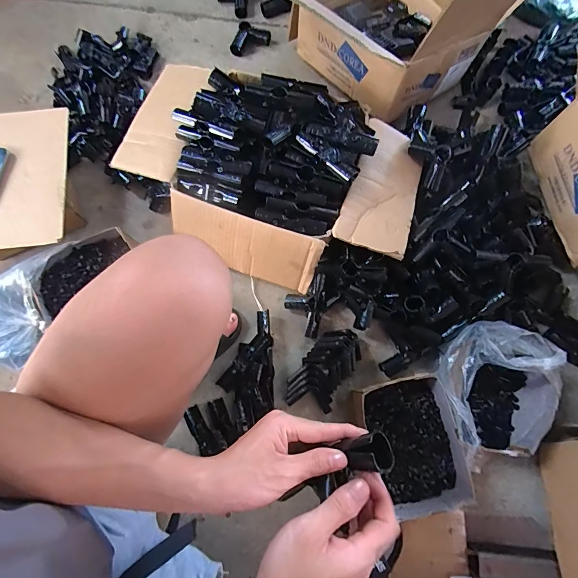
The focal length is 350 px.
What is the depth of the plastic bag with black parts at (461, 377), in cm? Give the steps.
Opposite edges: (476, 322), (476, 471)
Real size ≈ 26.6 cm
Size in the image = 471 − 322 = 149 px
Depth = focal length × real size ÷ size in the image = 350 × 26.6 ÷ 149 = 62.5 cm
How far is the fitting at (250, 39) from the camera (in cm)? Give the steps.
Opposite edges: (249, 23), (235, 56)
Real size ≈ 9.1 cm
Size in the image = √((249 − 235)² + (56 − 23)²) = 36 px
Depth = focal length × real size ÷ size in the image = 350 × 9.1 ÷ 36 = 88.5 cm
